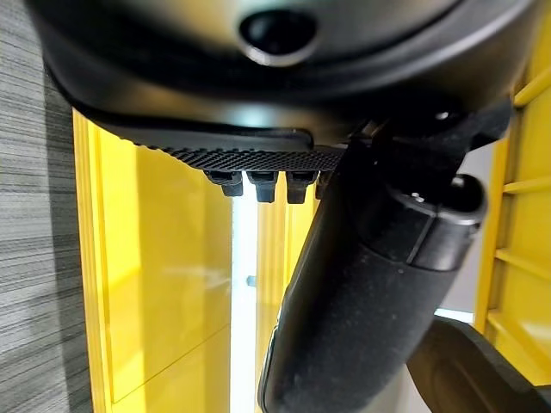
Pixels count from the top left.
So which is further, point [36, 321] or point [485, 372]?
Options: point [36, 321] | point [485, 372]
point [36, 321]

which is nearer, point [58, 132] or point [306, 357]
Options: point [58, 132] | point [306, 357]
point [306, 357]

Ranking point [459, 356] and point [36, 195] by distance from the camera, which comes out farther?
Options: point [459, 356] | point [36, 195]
point [36, 195]

